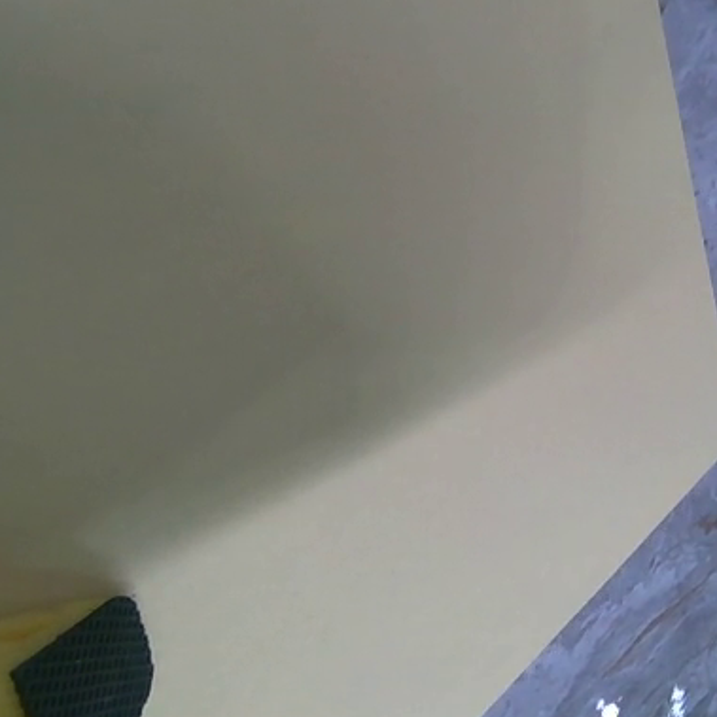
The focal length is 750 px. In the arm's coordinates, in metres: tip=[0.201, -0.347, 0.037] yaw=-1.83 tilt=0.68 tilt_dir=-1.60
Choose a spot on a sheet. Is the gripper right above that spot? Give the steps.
Sheet: at (305, 280)
Spot straight below the gripper: (352, 549)
Offset right in the picture ≈ -0.005 m
Offset up in the picture ≈ 0.043 m
Picture right, in the arm's axes = (cos(yaw), sin(yaw)) = (cos(-1.83), sin(-1.83)) = (-0.256, -0.967)
Picture up, in the arm's axes = (-sin(yaw), cos(yaw)) = (0.967, -0.256)
Move = offset right × picture right + offset up × picture up = -0.005 × (-0.256, -0.967) + 0.043 × (0.967, -0.256) = (0.043, -0.006) m
Target = tip + move = (0.201, -0.347) + (0.043, -0.006) = (0.244, -0.353) m
Distance to move = √(0.043² + (-0.006)²) = 0.043 m
Lined up (within 0.02 m)? 0.043 ≥ 0.02, so no
